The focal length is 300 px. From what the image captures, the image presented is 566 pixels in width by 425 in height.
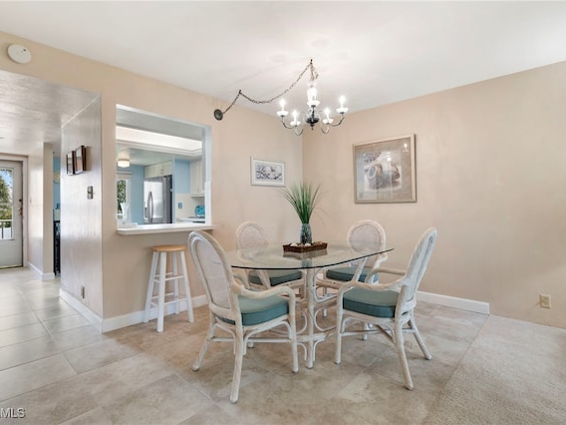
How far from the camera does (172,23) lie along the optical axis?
2.13 metres

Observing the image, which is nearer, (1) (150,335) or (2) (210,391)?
(2) (210,391)

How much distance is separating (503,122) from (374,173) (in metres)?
1.42

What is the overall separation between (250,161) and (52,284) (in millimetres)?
3520

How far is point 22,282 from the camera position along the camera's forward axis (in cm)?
456

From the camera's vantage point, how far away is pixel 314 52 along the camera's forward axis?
256 centimetres

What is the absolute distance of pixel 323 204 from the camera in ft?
15.0

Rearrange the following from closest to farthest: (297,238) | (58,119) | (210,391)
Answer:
(210,391) < (58,119) < (297,238)

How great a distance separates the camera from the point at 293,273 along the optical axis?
2.97m

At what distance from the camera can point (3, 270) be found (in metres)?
5.44

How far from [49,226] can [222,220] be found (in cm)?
330

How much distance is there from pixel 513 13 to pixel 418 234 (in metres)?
2.29

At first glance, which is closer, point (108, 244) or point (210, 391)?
point (210, 391)

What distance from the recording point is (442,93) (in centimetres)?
348

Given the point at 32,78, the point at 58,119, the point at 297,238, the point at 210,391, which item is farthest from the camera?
the point at 297,238

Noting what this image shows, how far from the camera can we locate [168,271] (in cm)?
324

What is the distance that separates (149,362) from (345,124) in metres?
3.64

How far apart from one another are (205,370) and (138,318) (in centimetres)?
125

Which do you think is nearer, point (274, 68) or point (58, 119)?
point (274, 68)

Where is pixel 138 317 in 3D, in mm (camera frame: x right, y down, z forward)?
(-1432, 1036, 2962)

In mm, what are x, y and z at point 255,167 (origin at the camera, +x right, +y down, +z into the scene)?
(-370, -607, 4062)

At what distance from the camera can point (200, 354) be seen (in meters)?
2.07

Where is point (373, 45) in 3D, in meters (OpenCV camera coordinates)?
(0.72, -1.35, 2.47)
